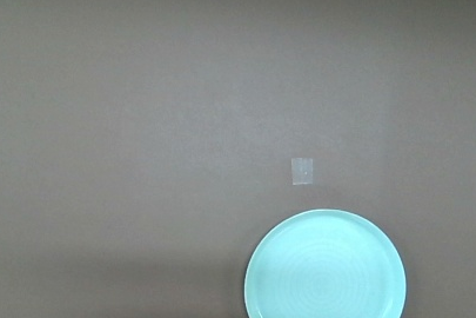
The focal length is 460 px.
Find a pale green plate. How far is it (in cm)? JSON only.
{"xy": [324, 273], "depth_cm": 53.2}
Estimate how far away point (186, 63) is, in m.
0.521
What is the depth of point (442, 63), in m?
0.513
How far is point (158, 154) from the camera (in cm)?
52.9
